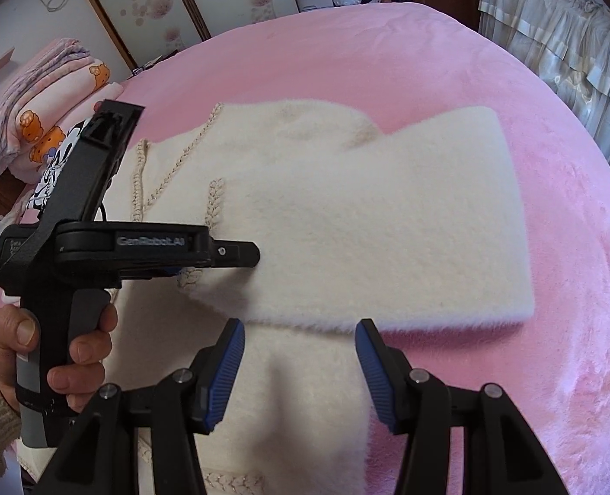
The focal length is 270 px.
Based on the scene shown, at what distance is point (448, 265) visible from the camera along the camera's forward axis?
5.55 inches

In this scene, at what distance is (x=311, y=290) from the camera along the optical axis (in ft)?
0.56

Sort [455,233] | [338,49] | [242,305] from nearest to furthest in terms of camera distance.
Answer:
[455,233], [242,305], [338,49]

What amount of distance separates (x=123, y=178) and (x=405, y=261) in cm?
42.7

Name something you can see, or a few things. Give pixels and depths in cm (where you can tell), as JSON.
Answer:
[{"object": "pink plush blanket", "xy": [515, 131]}, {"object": "cream fuzzy cardigan", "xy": [364, 226], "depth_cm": 17.4}]

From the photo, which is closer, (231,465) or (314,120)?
(231,465)

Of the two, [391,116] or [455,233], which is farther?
[391,116]

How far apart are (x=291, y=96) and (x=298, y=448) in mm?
408

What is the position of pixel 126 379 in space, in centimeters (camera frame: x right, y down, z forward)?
(-15.9, 11.6, 17.4)

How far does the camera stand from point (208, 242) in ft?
0.41

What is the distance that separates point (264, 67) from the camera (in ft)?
1.52

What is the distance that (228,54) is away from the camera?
0.64 meters

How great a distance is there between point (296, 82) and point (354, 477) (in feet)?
1.59

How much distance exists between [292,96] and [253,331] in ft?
1.07

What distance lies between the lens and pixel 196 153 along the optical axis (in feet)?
1.00

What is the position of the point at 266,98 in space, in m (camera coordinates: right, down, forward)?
(-0.058, -0.231, 0.361)

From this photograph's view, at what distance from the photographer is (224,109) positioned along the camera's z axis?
326mm

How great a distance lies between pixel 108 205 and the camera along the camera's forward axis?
0.32m
